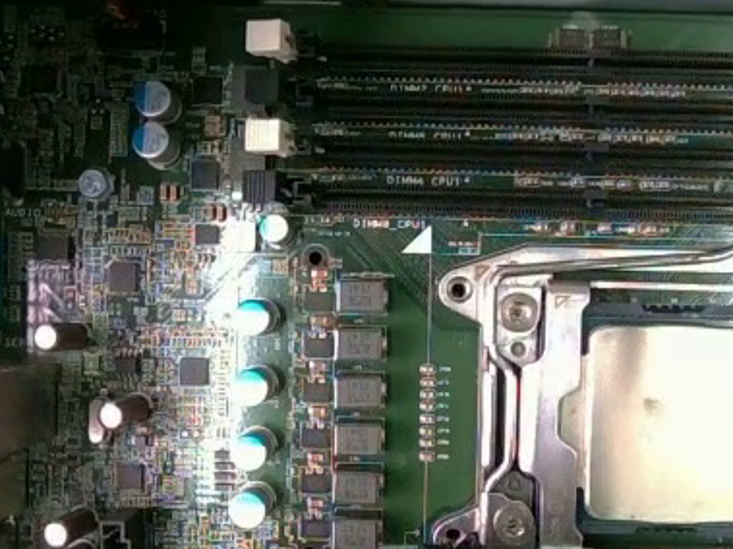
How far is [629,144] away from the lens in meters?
0.168

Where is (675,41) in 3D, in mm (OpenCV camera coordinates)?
(69, -52, 168)

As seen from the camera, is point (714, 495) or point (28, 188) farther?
point (28, 188)

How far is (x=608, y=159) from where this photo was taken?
0.550 ft

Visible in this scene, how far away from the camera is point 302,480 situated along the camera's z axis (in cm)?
17.1

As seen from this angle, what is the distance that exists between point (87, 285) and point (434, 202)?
0.080m

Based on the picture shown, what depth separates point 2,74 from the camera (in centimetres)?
18.0

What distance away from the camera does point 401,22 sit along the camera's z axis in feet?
0.568

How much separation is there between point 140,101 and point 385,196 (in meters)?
0.056

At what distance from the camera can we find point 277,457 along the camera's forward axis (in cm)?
17.2

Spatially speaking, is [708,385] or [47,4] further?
[47,4]

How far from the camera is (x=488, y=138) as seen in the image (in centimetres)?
17.1

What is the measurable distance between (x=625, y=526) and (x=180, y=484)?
0.100 metres

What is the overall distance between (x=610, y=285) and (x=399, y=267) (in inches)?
1.84

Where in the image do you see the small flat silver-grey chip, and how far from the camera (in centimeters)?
(675, 420), 15.8 centimeters

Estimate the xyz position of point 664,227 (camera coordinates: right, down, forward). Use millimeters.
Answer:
(66, -11, 167)

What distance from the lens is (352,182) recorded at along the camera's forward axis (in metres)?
0.172
